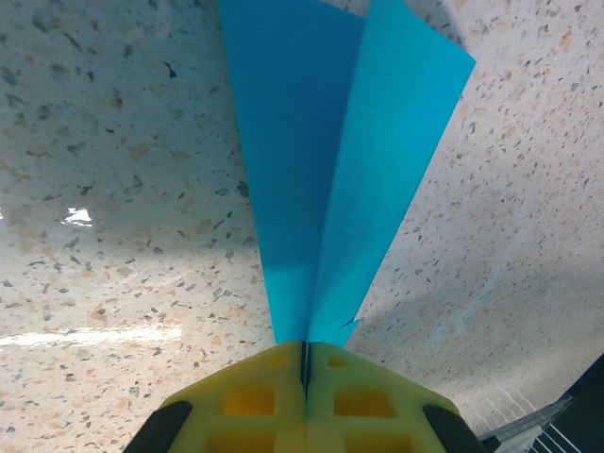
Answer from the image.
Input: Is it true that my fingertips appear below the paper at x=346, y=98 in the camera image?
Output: Yes.
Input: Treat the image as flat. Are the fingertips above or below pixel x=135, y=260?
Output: Below.
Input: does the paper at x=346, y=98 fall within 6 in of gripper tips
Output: Yes.
